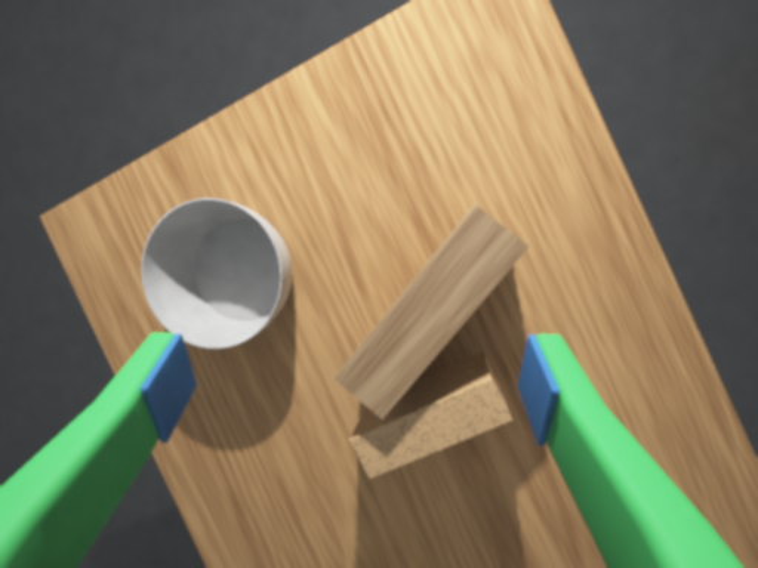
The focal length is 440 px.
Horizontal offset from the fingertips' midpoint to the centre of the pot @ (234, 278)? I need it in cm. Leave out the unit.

18.5

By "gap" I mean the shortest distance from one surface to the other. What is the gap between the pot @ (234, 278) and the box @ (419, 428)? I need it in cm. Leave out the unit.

12.2

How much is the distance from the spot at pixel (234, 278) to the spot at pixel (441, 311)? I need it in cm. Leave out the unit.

24.1

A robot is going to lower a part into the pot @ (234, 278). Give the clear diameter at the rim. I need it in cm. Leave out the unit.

13.4

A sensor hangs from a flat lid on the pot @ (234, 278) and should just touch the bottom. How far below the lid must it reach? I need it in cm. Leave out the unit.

6.3

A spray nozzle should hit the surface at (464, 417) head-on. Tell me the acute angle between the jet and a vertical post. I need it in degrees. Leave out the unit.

0

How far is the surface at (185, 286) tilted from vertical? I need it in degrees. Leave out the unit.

19

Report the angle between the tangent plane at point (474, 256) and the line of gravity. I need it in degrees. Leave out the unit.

90

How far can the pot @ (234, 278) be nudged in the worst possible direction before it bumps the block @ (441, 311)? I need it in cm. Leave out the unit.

7.9

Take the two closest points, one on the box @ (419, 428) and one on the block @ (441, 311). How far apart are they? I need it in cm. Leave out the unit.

1.0

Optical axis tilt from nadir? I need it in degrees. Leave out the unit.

10

